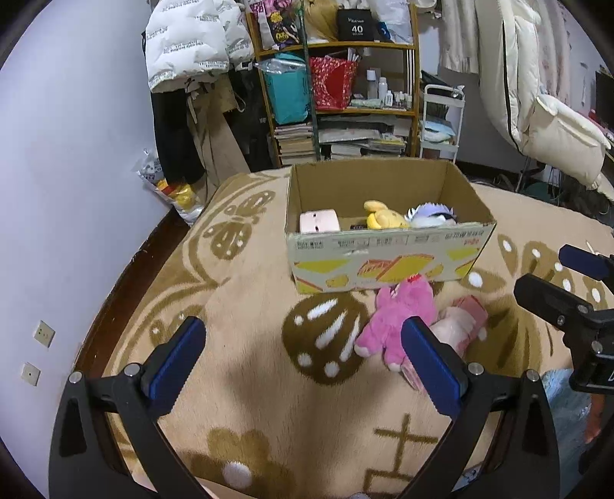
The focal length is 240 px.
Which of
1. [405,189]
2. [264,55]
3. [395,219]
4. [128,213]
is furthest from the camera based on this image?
[128,213]

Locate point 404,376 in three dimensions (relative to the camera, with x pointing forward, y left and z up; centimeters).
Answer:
(21.8, -11.2, -14.0)

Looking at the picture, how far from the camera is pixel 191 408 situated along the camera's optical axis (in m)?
0.211

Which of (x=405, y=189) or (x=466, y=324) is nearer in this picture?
(x=466, y=324)

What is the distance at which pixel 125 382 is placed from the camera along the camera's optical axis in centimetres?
5.3

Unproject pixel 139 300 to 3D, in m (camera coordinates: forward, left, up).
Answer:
(0.970, 0.826, -0.252)

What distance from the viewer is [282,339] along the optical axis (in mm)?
268

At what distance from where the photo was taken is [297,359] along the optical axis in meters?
0.249

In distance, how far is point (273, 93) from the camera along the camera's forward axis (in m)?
0.838

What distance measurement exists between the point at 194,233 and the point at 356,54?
959 millimetres

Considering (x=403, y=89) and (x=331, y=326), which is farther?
(x=403, y=89)

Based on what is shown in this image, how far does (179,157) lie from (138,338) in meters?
0.834

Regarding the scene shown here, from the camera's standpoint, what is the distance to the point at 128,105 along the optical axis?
2.362 feet

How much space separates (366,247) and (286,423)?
203 mm

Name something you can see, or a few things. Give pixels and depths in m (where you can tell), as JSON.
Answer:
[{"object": "open cardboard box", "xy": [388, 265], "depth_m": 0.255}, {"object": "pale pink roll toy", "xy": [319, 222], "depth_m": 0.307}, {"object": "white wall", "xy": [69, 154]}, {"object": "yellow plush", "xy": [382, 217], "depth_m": 0.294}, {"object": "white cart", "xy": [441, 119], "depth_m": 0.925}, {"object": "pink wrapped roll toy", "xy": [461, 323], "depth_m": 0.222}]

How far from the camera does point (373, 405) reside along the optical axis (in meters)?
0.205

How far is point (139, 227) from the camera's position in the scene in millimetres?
985

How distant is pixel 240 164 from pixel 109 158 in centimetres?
64.8
